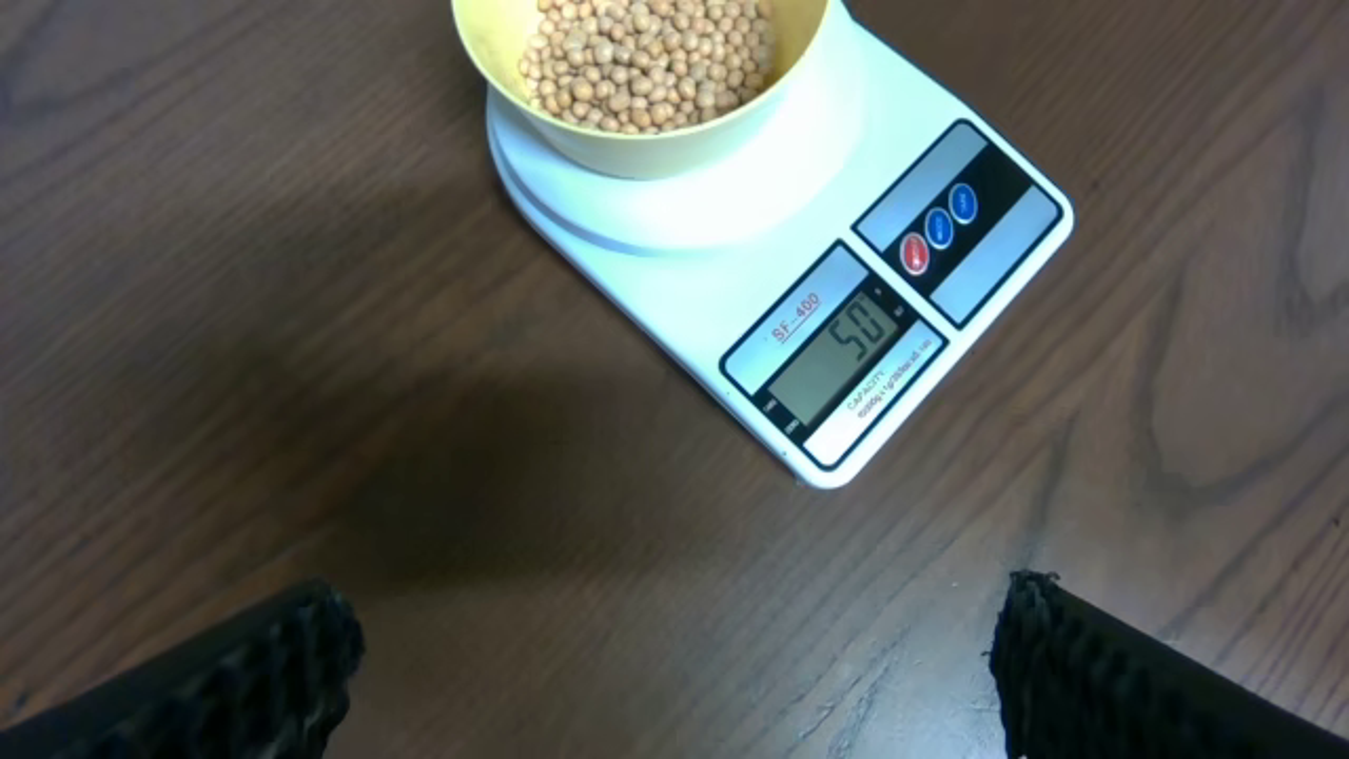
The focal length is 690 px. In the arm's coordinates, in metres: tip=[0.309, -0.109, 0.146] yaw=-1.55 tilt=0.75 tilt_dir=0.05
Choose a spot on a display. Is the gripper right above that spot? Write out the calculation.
Display: pixel (854, 338)
Going straight down, the gripper lands at: (689, 603)
Gap right in the picture ≈ 0.059 m
Gap up in the picture ≈ 0.091 m
Picture right, in the arm's axes = (cos(yaw), sin(yaw)) = (cos(-1.55), sin(-1.55)) = (0.021, -1.000)
Picture up, in the arm's axes = (-sin(yaw), cos(yaw)) = (1.000, 0.021)
Move = gap right × picture right + gap up × picture up = 0.059 × (0.021, -1.000) + 0.091 × (1.000, 0.021) = (0.092, -0.057) m
New position = tip + move = (0.309, -0.109) + (0.092, -0.057) = (0.401, -0.166) m
Distance to move = √(0.092² + (-0.057)²) = 0.108 m
Lined up (within 0.02 m)? 0.108 ≥ 0.02, so no
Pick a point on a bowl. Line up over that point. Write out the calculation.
Bowl: pixel (498, 41)
Going straight down, the gripper lands at: (689, 603)
Gap right in the picture ≈ -0.061 m
Gap up in the picture ≈ 0.173 m
Picture right, in the arm's axes = (cos(yaw), sin(yaw)) = (cos(-1.55), sin(-1.55)) = (0.021, -1.000)
Picture up, in the arm's axes = (-sin(yaw), cos(yaw)) = (1.000, 0.021)
Move = gap right × picture right + gap up × picture up = -0.061 × (0.021, -1.000) + 0.173 × (1.000, 0.021) = (0.172, 0.065) m
New position = tip + move = (0.309, -0.109) + (0.172, 0.065) = (0.481, -0.044) m
Distance to move = √(0.172² + 0.065²) = 0.184 m
Lined up to begin with (within 0.02 m)? 0.184 ≥ 0.02, so no
